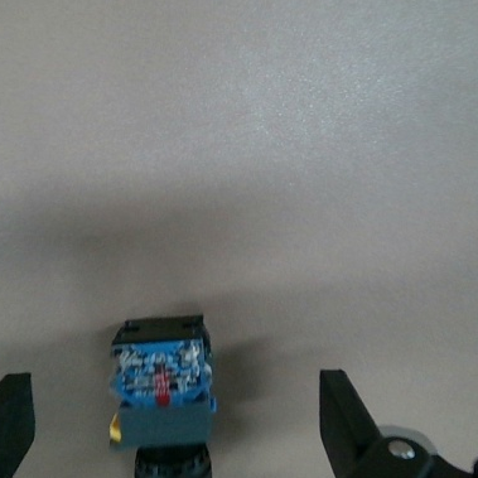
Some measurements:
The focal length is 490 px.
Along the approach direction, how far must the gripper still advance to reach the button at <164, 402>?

6 mm

